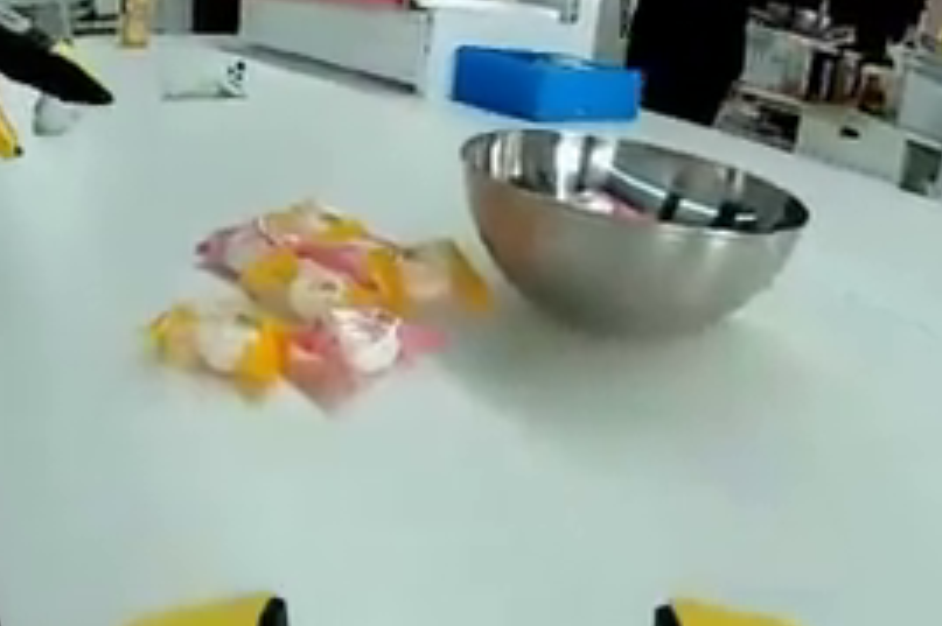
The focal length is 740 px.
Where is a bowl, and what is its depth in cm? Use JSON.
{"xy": [635, 239], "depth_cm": 32.6}
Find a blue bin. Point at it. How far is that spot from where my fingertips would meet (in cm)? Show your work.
Where the fingertips would meet: pixel (547, 551), depth ≈ 12.8 cm
Blue bin: pixel (502, 82), depth ≈ 109.5 cm
Ahead = object depth − fingertip depth = 109.5 − 12.8 = 96.7 cm
Right of the fingertips ≈ 1.3 cm
Down from the fingertips ≈ -30.9 cm
Distance = √(ahead² + right² + down²) = √(96.7² + 1.3² + (-30.9)²) = 101.5 cm
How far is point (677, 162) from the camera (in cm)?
47.8
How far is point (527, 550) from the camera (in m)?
0.242
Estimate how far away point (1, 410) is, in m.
0.259
